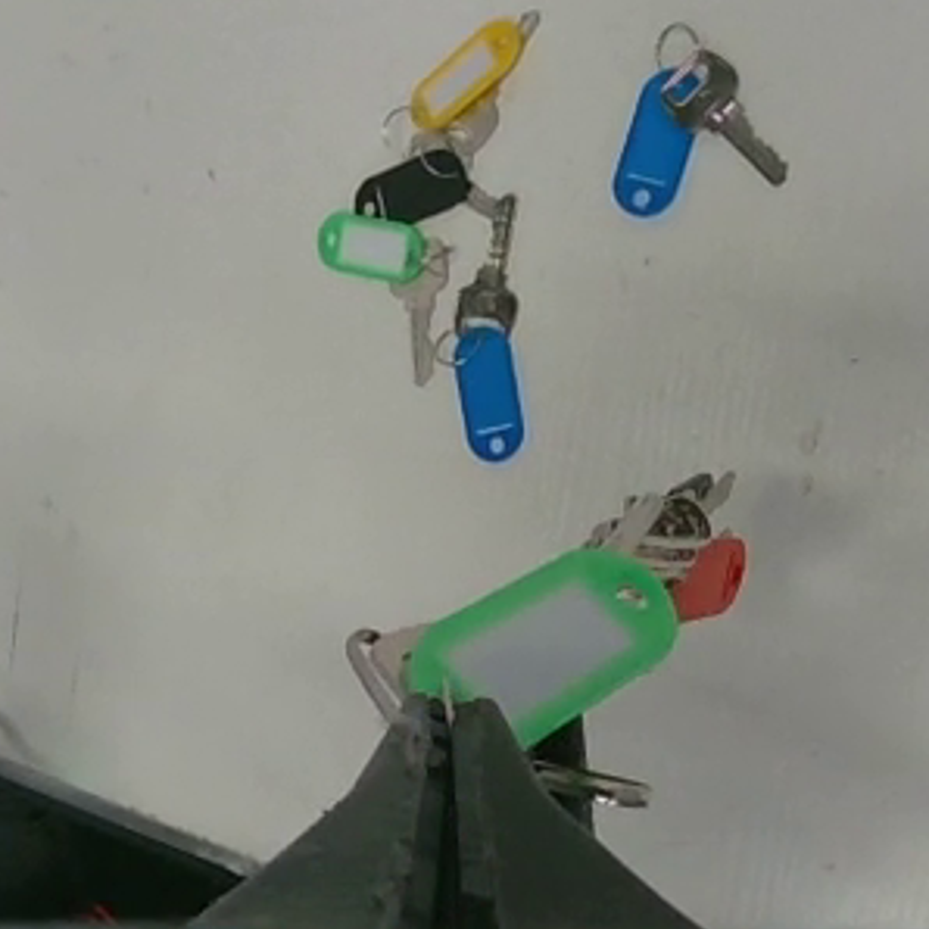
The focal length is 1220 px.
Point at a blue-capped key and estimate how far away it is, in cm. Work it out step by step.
Pixel: (484, 360)
Opposite edges: (478, 323), (499, 459)
Apparent size = √((499 − 478)² + (459 − 323)²) = 138 px
True size ≈ 4.9 cm
Depth = focal length × true size ÷ apparent size = 1220 × 4.9 ÷ 138 = 43.3 cm
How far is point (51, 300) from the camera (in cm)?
54.0
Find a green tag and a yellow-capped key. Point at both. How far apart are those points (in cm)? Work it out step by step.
Green tag: at (556, 640), depth ≈ 17.4 cm
Yellow-capped key: at (478, 63), depth ≈ 43.0 cm
Gap in the image plane ≈ 19.3 cm
Depth gap = 43.0 − 17.4 = 25.6 cm
Straight-line distance = √(gap in the image plane² + depth gap²) = √(19.3² + 25.6²) = 32.1 cm
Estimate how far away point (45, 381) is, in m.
0.543
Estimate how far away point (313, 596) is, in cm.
47.9
